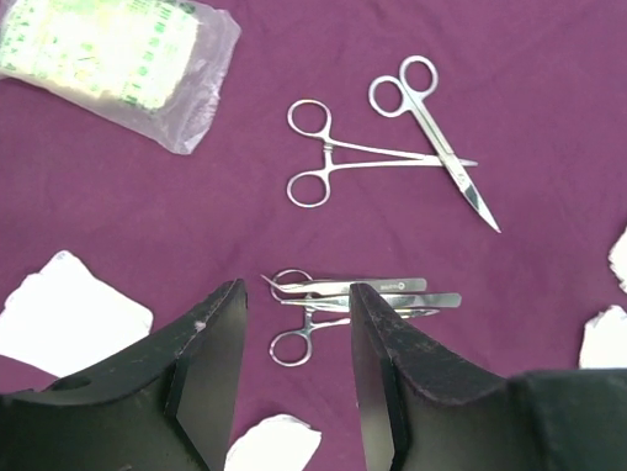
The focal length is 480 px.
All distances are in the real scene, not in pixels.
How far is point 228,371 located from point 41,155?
0.728 ft

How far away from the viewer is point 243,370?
31.5 cm

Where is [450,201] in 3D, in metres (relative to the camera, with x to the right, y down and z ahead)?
(0.098, -0.024, 0.344)

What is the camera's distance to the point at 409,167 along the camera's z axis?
13.17 inches

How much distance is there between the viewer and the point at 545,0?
35.1 cm

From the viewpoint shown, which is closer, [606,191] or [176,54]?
[176,54]

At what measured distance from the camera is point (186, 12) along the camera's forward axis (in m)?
0.27

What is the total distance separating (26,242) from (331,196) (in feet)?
0.61

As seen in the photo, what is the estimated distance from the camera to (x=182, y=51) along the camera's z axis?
10.77 inches

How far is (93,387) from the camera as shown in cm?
7.0

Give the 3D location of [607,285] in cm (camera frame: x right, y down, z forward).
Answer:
(23.5, 4.0, 38.1)

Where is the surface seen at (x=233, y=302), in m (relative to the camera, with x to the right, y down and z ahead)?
(-0.022, 0.018, 0.131)

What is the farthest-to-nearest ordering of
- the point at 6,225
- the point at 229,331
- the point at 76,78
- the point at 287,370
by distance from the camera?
the point at 287,370, the point at 6,225, the point at 76,78, the point at 229,331

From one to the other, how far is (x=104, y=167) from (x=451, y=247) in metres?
0.24

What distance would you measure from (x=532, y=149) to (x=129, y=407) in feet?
1.18

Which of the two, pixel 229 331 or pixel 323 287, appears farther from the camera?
pixel 323 287

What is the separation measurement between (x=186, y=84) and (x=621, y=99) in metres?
0.33

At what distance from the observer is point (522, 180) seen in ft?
1.17

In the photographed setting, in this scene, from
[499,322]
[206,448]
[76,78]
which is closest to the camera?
[206,448]

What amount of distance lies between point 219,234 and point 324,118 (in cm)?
10.2

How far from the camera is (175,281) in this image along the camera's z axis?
30.1cm

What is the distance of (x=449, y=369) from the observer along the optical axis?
0.08m

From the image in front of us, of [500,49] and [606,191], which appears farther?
[606,191]
